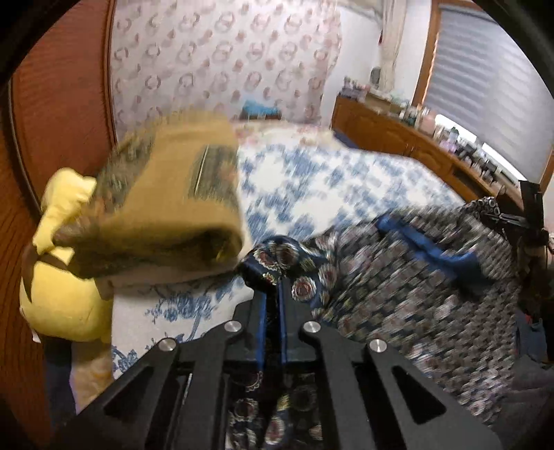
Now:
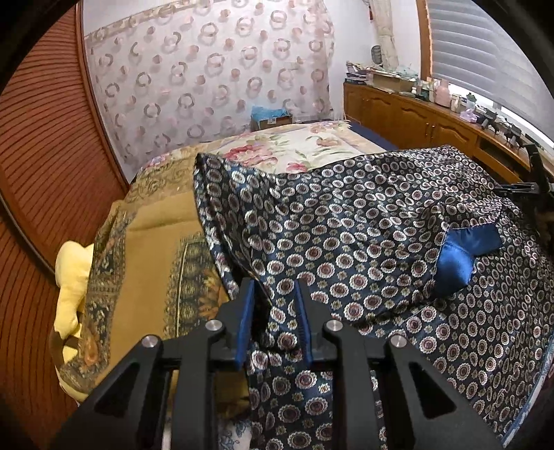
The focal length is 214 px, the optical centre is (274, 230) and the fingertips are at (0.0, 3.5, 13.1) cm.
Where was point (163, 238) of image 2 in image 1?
[187, 145]
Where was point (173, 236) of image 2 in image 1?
[196, 144]
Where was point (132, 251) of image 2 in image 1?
[159, 148]
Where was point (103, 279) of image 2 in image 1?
[126, 163]
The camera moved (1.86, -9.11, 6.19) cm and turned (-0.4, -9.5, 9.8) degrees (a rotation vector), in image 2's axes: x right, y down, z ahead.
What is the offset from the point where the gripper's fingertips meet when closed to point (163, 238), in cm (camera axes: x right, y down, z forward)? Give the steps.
Match in image 1: (187, 145)
Lens distortion: too large to triangulate
Depth by eye ~ 16.0 cm
Right of the camera ~ -9.2 cm
Down from the camera ~ 0.7 cm
From the fingertips = (right, down, depth) - fingertips = (-9.2, 0.7, 16.0) - (0.0, 3.5, 13.1) = (-9.2, -2.8, 2.9) cm
Would the fingertips close on that exact spot? no
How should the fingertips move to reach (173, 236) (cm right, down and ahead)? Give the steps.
Match in image 1: (196, 144)
Lens distortion: too large to triangulate
Depth by eye ~ 16.1 cm
Right of the camera ~ -8.2 cm
Down from the camera ~ 0.5 cm
From the fingertips = (right, down, depth) - fingertips = (-8.2, 0.5, 16.1) - (0.0, 3.5, 13.1) = (-8.2, -3.0, 3.0) cm
Would the fingertips close on that exact spot? no
